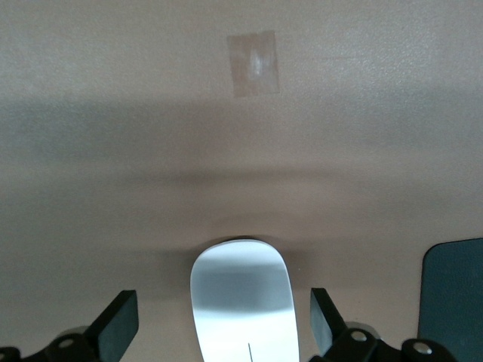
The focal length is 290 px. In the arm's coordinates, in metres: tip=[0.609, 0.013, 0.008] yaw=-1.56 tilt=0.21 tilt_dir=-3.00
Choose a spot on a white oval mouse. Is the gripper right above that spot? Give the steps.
White oval mouse: at (242, 299)
Spot straight below the gripper: (225, 287)
Gap right in the image ≈ 0.010 m
Gap up in the image ≈ -0.008 m
Image right, in the arm's axes = (cos(yaw), sin(yaw)) = (cos(-1.56), sin(-1.56)) = (0.011, -1.000)
Image up, in the arm's axes = (-sin(yaw), cos(yaw)) = (1.000, 0.011)
Move = gap right * image right + gap up * image up = 0.010 * (0.011, -1.000) + (-0.008) * (1.000, 0.011) = (-0.008, -0.010) m
Goal = tip + move = (0.609, 0.013) + (-0.008, -0.010) = (0.601, 0.003) m
Distance to move = sqrt((-0.008)^2 + (-0.010)^2) = 0.013 m
Lined up (within 0.02 m)? 0.013 < 0.02, so yes
